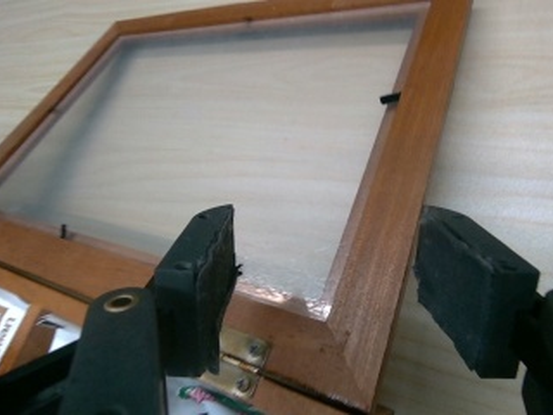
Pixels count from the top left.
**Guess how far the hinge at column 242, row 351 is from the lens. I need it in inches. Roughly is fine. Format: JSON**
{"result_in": 4}

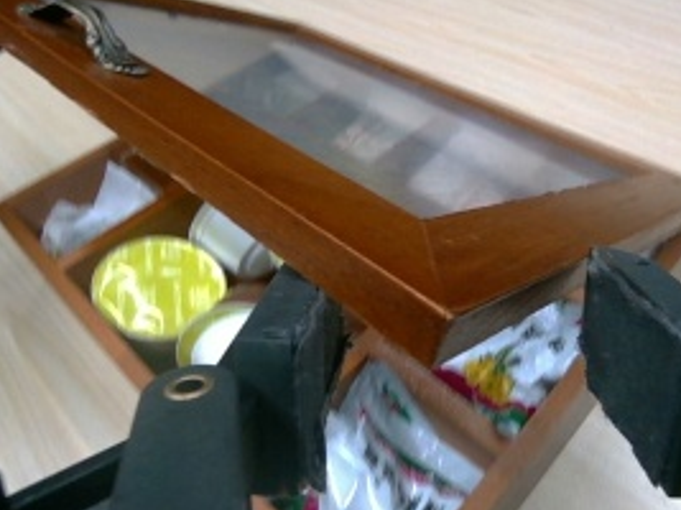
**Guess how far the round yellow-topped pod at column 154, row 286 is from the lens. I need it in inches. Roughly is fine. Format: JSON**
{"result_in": 10}

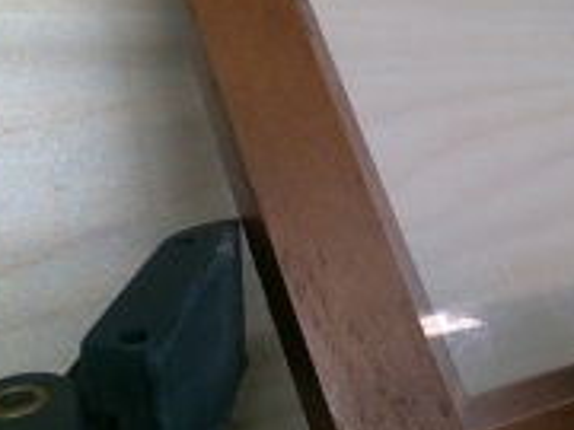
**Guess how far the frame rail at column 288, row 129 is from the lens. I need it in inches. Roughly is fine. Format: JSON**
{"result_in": 4}

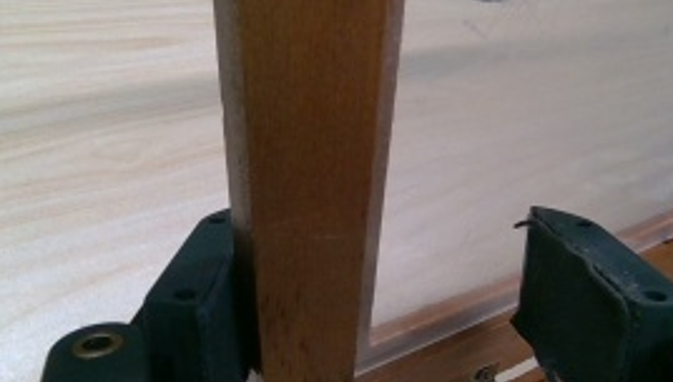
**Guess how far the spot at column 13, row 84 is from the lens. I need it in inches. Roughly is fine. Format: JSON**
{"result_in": 8}

